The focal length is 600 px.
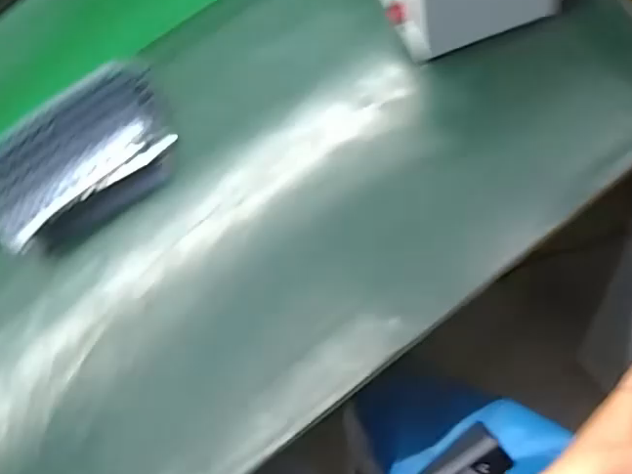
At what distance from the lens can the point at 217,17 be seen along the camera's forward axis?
1.762 feet

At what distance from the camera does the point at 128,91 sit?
495 millimetres

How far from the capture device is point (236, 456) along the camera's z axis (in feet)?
1.269

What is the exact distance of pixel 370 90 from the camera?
479 mm

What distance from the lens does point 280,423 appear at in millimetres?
391

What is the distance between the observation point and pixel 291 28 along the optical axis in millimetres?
518

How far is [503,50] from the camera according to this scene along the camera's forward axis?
466 millimetres
